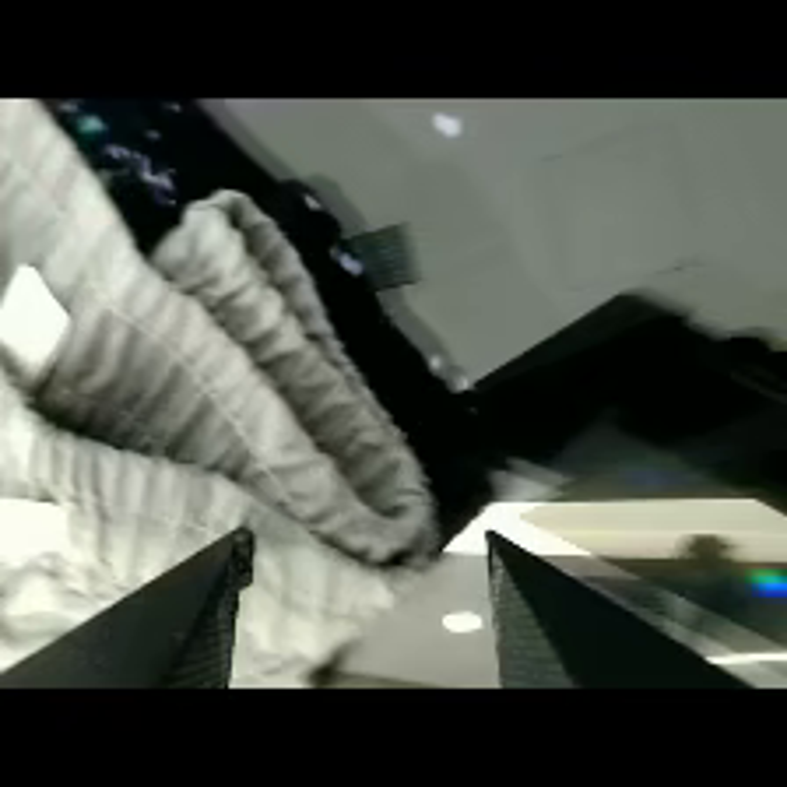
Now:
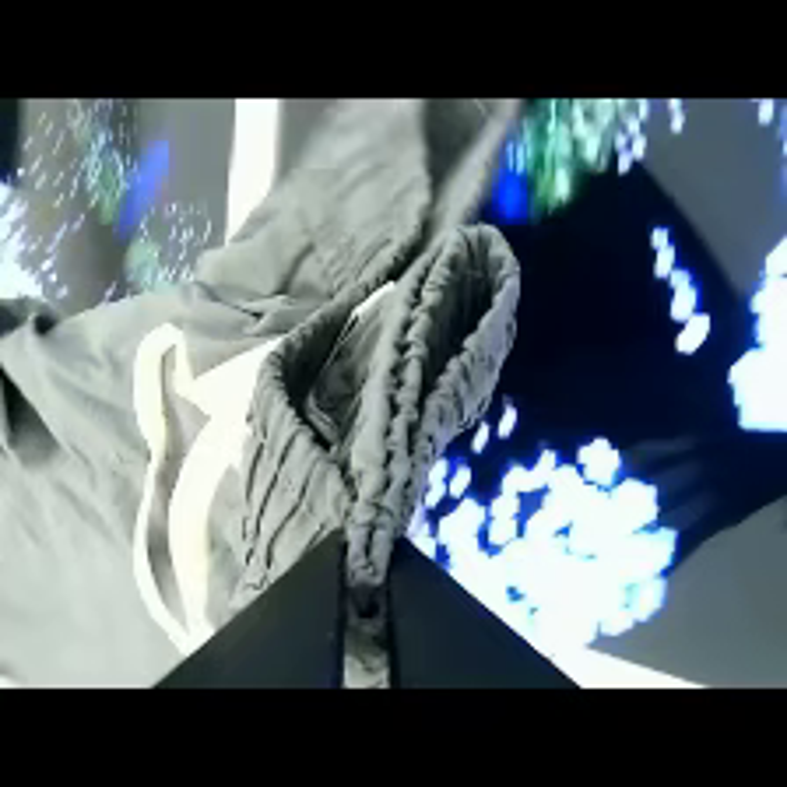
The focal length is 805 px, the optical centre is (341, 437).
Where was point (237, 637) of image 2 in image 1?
on the gripper
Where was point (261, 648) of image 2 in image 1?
on the gripper
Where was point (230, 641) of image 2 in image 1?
on the gripper
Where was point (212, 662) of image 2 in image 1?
on the gripper
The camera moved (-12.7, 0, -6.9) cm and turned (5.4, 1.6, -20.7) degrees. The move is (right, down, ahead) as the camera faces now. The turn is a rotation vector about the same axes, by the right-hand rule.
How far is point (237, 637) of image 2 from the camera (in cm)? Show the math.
Match in image 1: it moves with the camera, so can't triangulate
Depth ≈ 11.5 cm
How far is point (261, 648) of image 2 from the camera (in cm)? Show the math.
Match in image 1: it moves with the camera, so can't triangulate
Depth ≈ 11.2 cm
